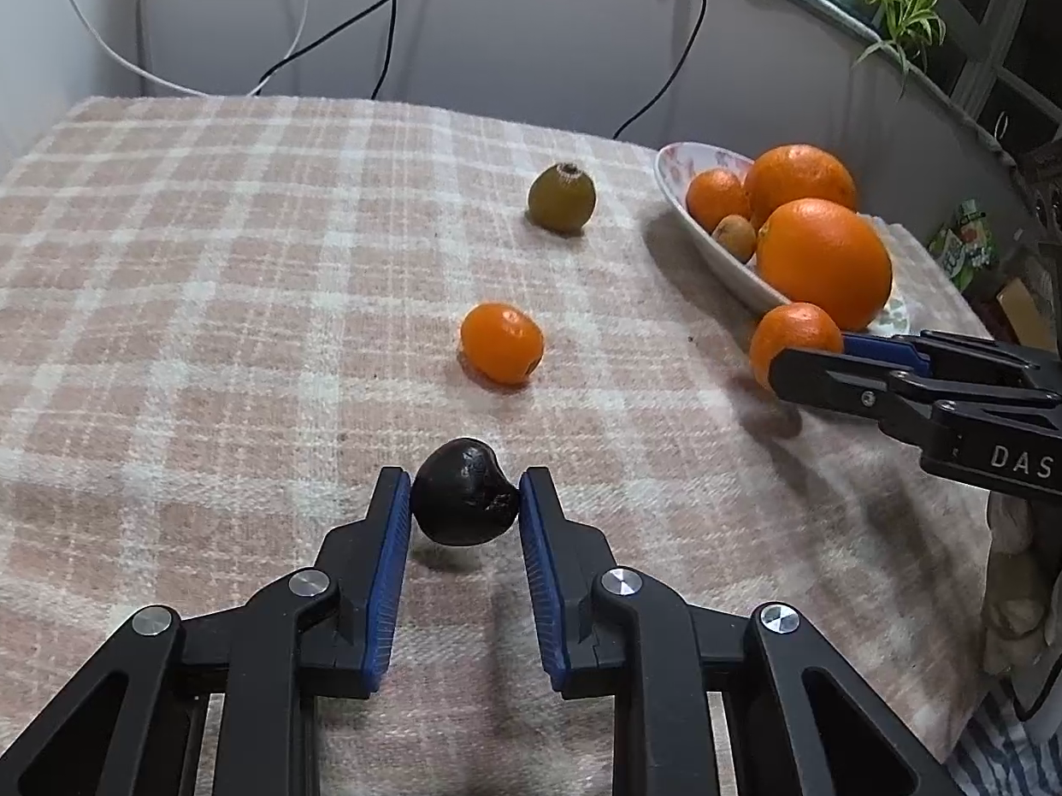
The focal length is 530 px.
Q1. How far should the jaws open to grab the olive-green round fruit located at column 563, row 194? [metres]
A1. 0.032 metres

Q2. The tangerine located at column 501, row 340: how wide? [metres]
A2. 0.028 metres

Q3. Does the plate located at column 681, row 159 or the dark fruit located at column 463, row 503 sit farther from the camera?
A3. The plate

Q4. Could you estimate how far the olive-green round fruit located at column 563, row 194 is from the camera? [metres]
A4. 0.233 metres

